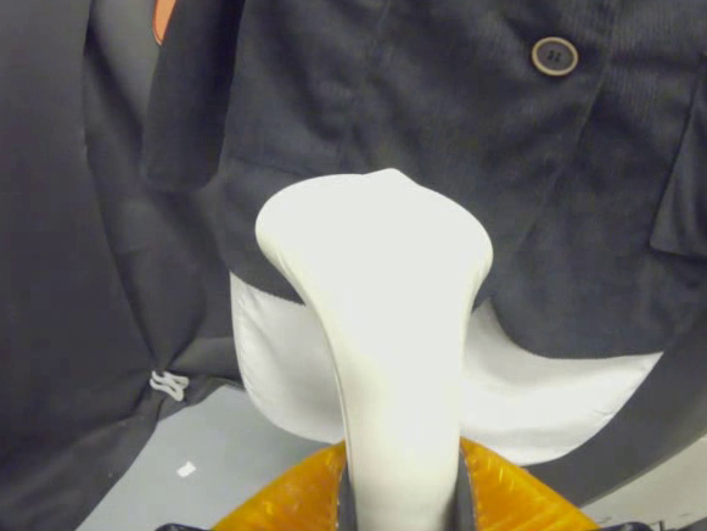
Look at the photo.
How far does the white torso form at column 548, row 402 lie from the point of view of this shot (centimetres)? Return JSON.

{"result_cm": 25.5}

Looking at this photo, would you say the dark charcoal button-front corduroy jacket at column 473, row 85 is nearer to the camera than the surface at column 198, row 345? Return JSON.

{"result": true}

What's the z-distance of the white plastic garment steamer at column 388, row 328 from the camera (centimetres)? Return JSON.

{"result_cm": 11.9}

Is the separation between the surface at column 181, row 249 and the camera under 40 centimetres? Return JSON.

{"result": false}

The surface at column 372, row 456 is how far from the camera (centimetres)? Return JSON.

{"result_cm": 10.3}

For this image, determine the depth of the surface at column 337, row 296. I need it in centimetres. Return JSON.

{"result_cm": 12.6}

